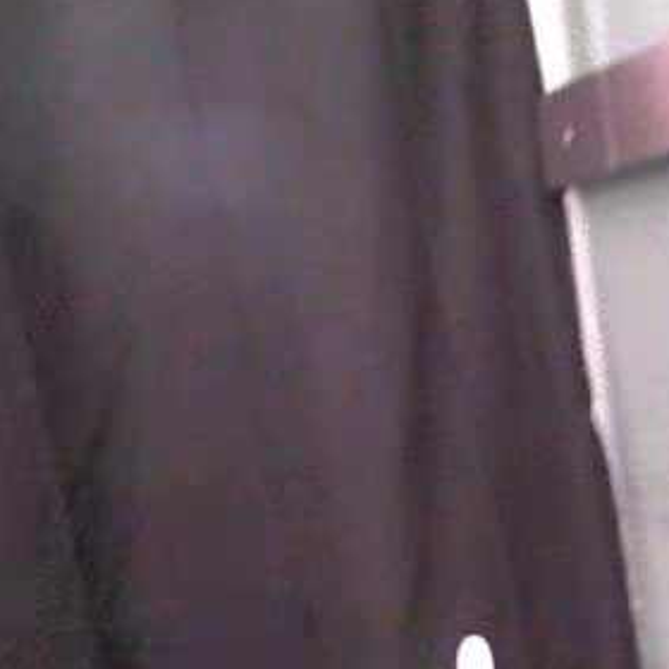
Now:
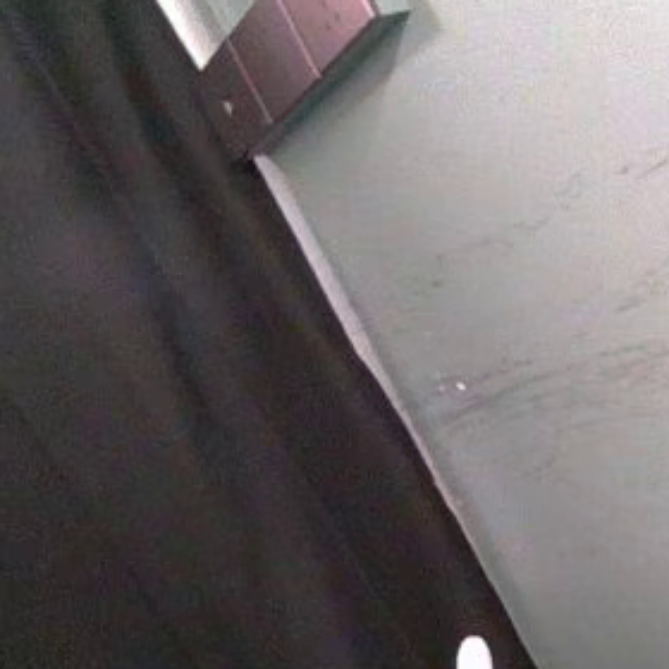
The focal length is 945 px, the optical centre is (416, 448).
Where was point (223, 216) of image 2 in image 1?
[517, 236]
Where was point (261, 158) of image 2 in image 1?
[573, 195]
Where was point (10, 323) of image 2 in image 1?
[279, 269]
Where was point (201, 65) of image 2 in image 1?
[550, 89]
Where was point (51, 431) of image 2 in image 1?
[277, 389]
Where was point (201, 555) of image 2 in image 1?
[370, 563]
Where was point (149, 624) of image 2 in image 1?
[296, 614]
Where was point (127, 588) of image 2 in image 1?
[289, 571]
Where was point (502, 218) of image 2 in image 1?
out of view
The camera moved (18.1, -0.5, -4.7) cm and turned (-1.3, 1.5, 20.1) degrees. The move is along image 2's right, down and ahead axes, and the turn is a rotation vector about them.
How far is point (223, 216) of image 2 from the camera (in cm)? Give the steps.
Match in image 1: (517, 236)
Lens distortion: small
Without the rotation = (517, 236) rotated by (1.3, -1.5, -20.1) degrees = (410, 196)
Disparity in x = 410 - 223 = 187 px
Pixels from centre = 410 - 416 = -6 px
Depth = (focal length * move right - pixels from centre * move ahead) / disparity = (945 * 18.1 - (-6) * (-4.7)) / 187 = (17104.5 - 28.2) / 187 = 17076.3 / 187 = 91.3 cm
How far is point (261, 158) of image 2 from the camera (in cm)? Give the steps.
Match in image 1: (573, 195)
Lens distortion: small
Without the rotation = (573, 195) rotated by (1.3, -1.5, -20.1) degrees = (449, 138)
Disparity in x = 449 - 261 = 188 px
Pixels from centre = 449 - 416 = 33 px
Depth = (focal length * move right - pixels from centre * move ahead) / disparity = (945 * 18.1 - 33 * (-4.7)) / 188 = (17104.5 - (-155.1)) / 188 = 17259.6 / 188 = 91.8 cm
